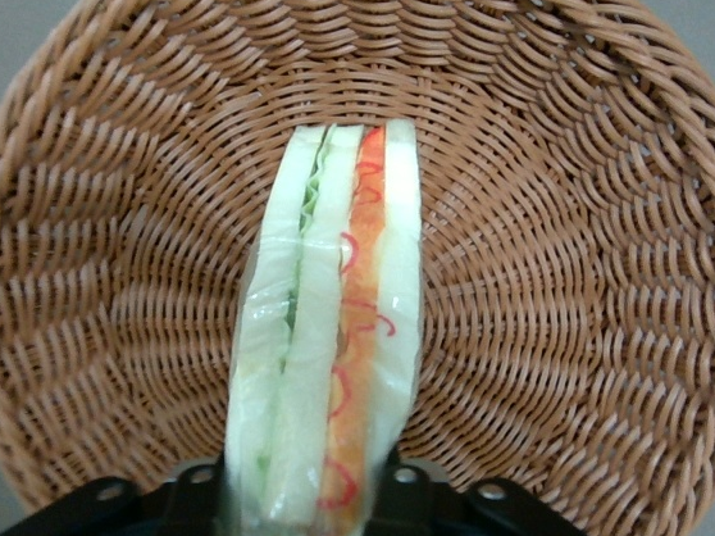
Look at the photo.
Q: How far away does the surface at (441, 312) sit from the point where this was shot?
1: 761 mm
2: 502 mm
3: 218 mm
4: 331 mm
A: 3: 218 mm
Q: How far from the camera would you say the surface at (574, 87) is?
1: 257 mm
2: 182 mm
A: 2: 182 mm
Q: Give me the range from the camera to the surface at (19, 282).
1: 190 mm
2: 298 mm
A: 1: 190 mm
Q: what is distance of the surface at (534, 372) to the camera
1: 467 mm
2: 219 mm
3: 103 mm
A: 2: 219 mm
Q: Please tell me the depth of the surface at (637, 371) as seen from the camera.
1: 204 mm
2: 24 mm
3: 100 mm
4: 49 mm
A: 1: 204 mm
